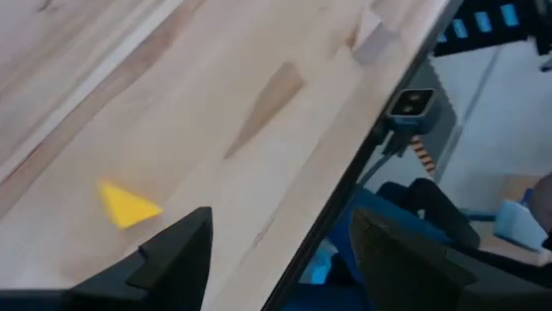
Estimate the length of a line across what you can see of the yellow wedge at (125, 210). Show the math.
Actual span ≈ 2.2 cm
Opposite edges: (118, 226), (133, 193)
Apparent span = √((133 - 118)² + (226 - 193)²) = 36 px
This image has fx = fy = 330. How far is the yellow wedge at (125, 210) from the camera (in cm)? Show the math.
Depth = focal length · actual span / apparent span = 330 · 2.2 / 36 = 20.2 cm
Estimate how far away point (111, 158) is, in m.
0.222
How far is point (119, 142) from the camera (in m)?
0.224
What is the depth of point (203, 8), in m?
0.250
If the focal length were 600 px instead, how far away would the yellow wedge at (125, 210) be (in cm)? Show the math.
Depth = focal length · actual span / apparent span = 600 · 2.2 / 36 = 36.7 cm
